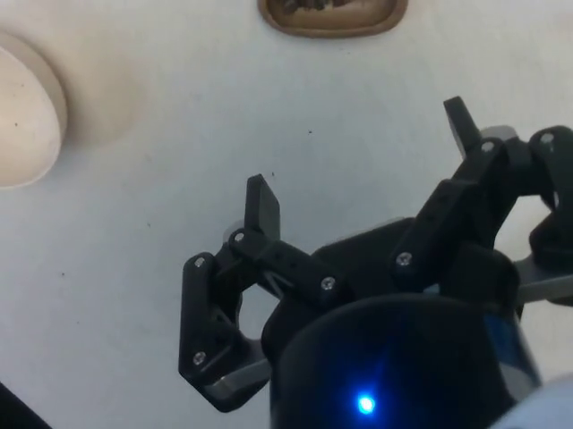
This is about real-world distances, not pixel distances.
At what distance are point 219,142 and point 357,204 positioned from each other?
12.7 centimetres

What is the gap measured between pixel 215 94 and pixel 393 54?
13.4cm

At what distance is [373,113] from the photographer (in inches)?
16.27

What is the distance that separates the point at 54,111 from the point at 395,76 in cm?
23.8

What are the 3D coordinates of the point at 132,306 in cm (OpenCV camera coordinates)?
(-16.0, 8.4, 56.2)

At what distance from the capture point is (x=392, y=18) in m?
0.359

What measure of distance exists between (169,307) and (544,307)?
366 millimetres

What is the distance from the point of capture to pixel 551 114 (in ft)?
1.320

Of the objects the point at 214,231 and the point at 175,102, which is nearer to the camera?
the point at 175,102

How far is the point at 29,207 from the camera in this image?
1.624 ft

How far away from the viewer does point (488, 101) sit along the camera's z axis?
1.314ft

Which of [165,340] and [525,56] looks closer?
[525,56]

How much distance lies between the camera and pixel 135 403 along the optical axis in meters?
0.667

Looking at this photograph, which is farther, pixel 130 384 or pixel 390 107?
pixel 130 384

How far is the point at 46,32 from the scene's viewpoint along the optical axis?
1.297 feet

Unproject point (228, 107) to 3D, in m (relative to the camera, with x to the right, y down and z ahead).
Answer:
(-0.046, -0.090, 0.420)

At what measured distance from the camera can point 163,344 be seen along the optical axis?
59.5 cm

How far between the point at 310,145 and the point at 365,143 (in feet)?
0.144

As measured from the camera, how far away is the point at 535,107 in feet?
1.313

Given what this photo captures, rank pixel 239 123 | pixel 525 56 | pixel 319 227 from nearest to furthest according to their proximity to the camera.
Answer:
pixel 525 56, pixel 239 123, pixel 319 227

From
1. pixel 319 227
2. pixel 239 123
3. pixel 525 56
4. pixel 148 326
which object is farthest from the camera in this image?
pixel 148 326

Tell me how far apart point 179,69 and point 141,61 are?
28mm

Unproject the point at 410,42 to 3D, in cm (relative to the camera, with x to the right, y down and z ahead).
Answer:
(8.5, -12.6, 37.9)
